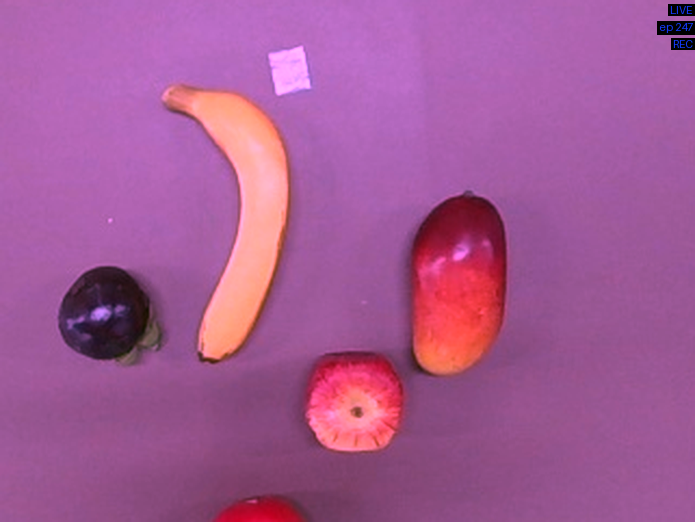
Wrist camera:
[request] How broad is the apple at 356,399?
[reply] 6.3 cm.
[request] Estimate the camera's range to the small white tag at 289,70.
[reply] 58.4 cm.
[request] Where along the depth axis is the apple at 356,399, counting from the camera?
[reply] 54.3 cm.
